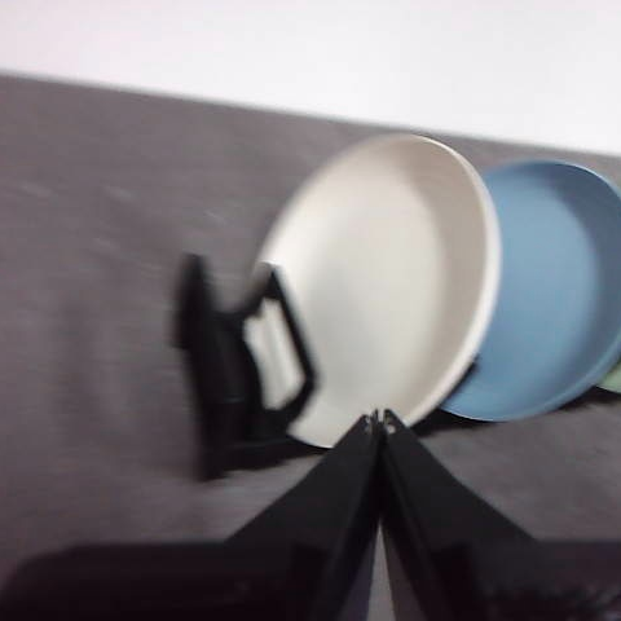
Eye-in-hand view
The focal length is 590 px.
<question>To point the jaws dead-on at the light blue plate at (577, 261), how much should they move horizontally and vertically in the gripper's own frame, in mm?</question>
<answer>142 millimetres to the right; 42 millimetres down</answer>
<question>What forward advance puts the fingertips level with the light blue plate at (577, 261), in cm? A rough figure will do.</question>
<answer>29 centimetres</answer>
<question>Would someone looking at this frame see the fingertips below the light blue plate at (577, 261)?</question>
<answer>yes</answer>
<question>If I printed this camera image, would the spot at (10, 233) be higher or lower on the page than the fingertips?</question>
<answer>higher</answer>
